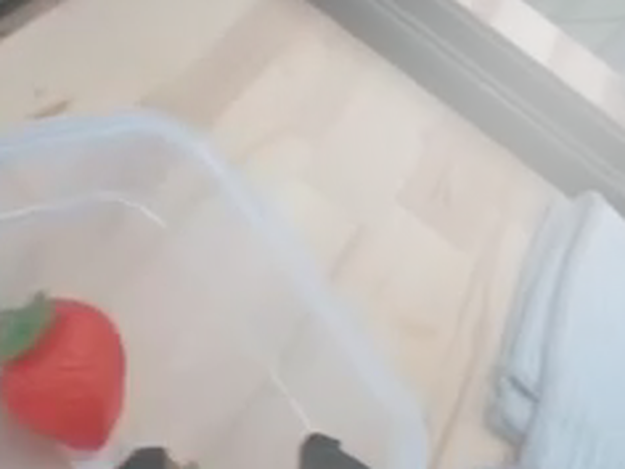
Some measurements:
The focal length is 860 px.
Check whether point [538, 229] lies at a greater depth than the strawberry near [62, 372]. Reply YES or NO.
YES

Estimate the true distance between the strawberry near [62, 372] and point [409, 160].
It's about 9.8in.

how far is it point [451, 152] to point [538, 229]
About 2.3in, straight-line.

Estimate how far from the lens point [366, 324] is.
Roughly 13.6in.

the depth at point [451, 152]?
Approximately 18.2in.

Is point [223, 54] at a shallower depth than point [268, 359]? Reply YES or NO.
NO

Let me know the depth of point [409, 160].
Looks like 17.1in.

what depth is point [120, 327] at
10.2in from the camera.

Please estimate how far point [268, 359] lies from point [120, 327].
Around 2.1in, point to point.

